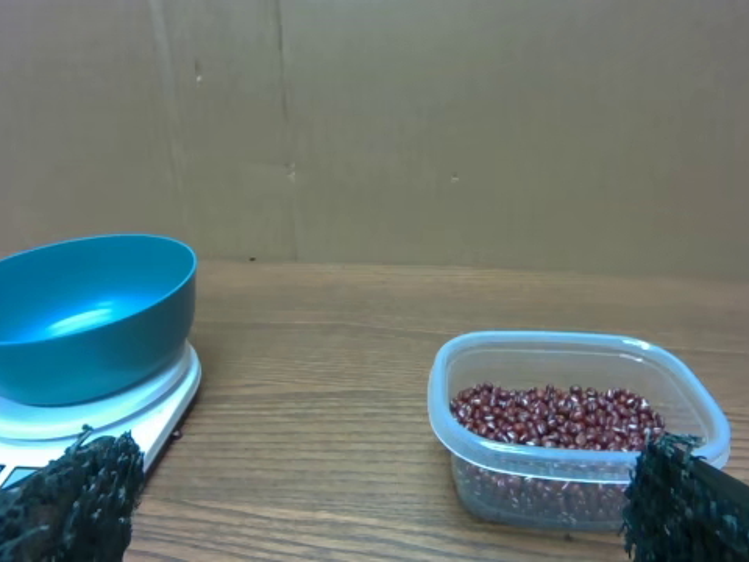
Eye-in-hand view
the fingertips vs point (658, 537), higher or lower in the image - higher
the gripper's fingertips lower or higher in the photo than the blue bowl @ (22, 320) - lower
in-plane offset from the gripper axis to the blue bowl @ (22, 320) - 28.9 cm left / 12.2 cm down
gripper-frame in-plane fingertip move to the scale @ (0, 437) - 25.0 cm left / 15.5 cm down
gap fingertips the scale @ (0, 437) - 34.3 cm
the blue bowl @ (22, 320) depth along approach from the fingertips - 26.9 cm
